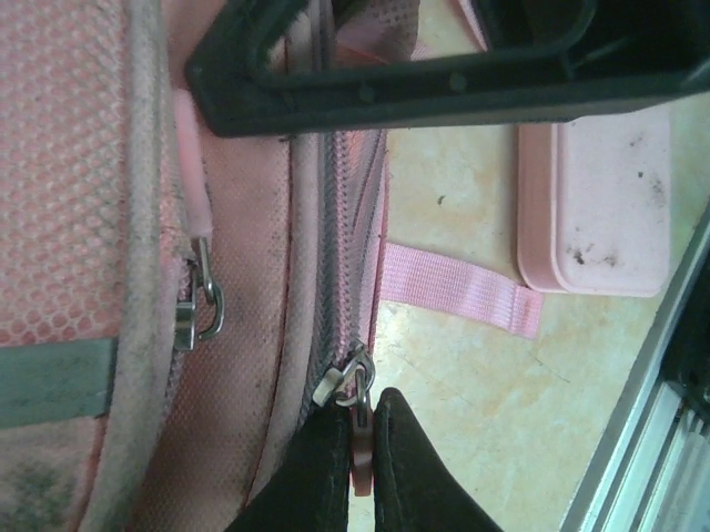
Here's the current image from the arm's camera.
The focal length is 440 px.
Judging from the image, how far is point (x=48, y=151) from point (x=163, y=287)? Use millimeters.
36
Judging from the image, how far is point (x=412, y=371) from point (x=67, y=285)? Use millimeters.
148
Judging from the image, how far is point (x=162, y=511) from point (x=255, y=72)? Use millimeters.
99
